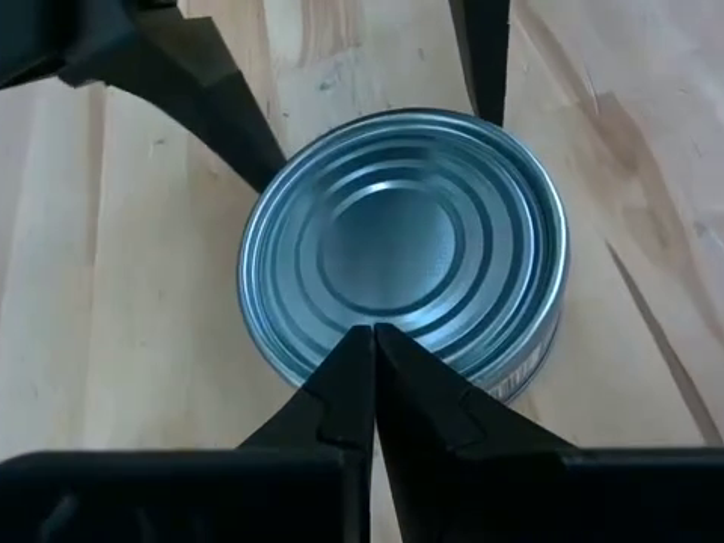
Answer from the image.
Let me know how far beyond the surface at (723,406) the surface at (576,181) sits along the viewing direction. Measure in cm.
=> 3.0
For the surface at (554,112) and the surface at (383,466), whose distance to the camera is larger?
=> surface at (554,112)
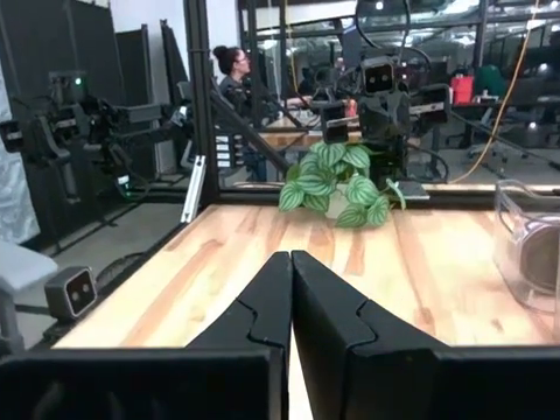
Let me know how far beyond the surface at (278,303) the surface at (2,207) sits along the viewing direction. Measure in cm.
=> 220.4
For the surface at (540,323) and the surface at (272,30), whose distance to the camera is larger?
=> surface at (272,30)
